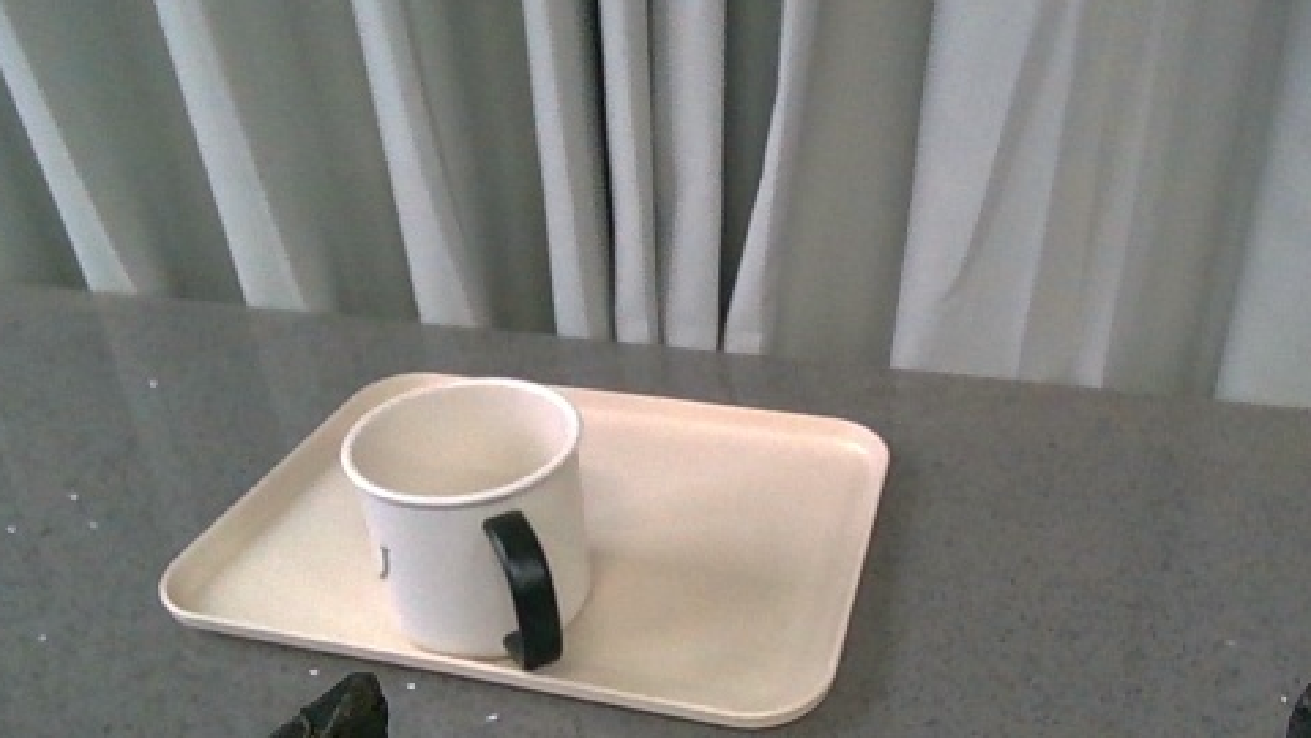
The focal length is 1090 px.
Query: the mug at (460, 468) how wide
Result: ~8.2 centimetres.
